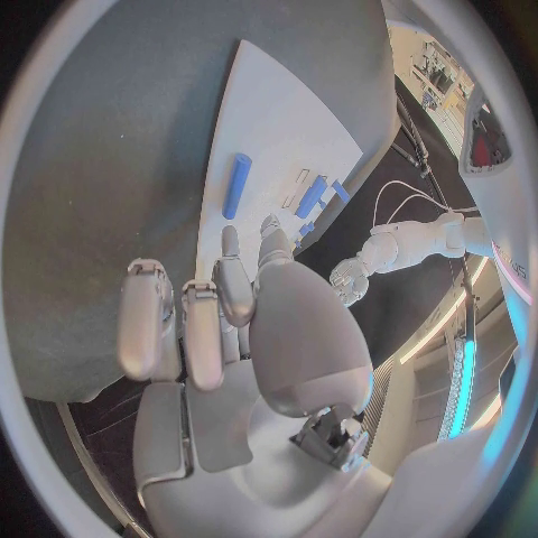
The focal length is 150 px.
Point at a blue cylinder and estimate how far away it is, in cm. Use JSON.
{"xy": [241, 163], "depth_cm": 10.1}
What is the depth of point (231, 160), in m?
0.108
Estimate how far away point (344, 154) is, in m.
0.231
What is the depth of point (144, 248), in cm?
10.7
